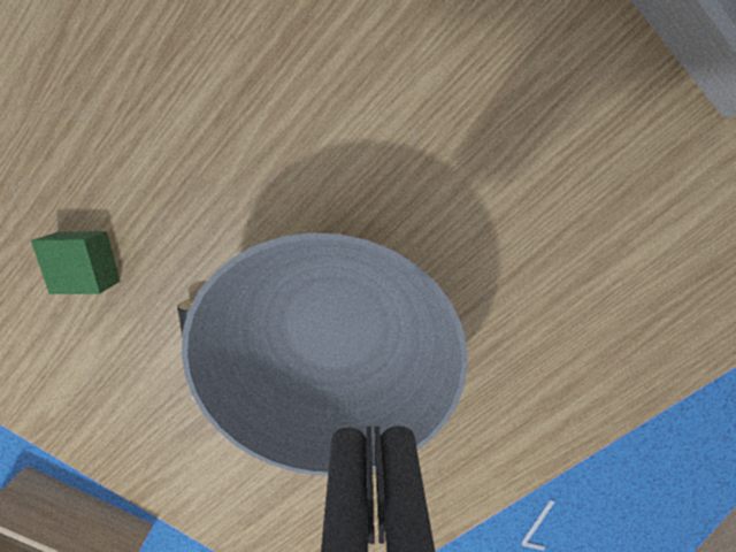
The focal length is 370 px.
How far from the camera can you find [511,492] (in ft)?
0.94

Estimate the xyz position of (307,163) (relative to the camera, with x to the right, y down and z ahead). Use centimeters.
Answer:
(-3.3, -6.0, 20.1)

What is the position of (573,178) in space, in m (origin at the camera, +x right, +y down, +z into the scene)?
(0.112, -0.053, 0.202)

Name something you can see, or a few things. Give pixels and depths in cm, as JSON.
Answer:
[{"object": "hex key", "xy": [535, 527], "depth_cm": 29.7}, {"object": "bowl", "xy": [321, 349], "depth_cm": 23.8}, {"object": "block", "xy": [76, 262], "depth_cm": 20.3}]

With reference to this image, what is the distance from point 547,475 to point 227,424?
0.24m

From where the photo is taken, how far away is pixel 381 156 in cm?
19.9

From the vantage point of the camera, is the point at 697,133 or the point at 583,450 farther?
the point at 583,450

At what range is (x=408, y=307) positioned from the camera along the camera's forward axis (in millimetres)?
216

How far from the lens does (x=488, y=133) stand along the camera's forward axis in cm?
19.5

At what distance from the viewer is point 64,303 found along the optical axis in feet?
0.76

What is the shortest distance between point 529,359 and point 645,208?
11.1cm

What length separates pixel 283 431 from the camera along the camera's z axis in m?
0.23

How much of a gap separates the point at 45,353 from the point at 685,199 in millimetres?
402

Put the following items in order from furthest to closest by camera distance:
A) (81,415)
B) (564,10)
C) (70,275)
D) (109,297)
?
(81,415), (109,297), (70,275), (564,10)

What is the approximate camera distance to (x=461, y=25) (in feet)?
0.58

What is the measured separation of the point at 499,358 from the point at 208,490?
0.796 feet

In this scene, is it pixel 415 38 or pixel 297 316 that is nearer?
pixel 415 38

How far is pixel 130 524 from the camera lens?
0.965 ft
